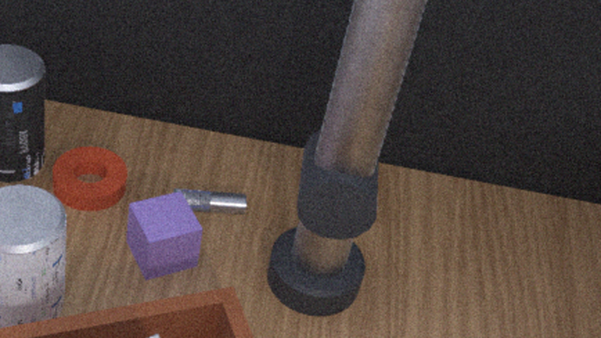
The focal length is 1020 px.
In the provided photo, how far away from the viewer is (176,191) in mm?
976

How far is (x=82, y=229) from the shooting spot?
0.95 metres

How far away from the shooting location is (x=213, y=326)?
32.97 inches

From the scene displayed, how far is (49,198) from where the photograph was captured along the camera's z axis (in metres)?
0.82

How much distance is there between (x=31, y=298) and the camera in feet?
2.69

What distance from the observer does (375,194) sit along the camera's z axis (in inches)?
32.89

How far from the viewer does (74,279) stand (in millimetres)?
906

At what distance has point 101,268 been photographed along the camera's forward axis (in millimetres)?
920
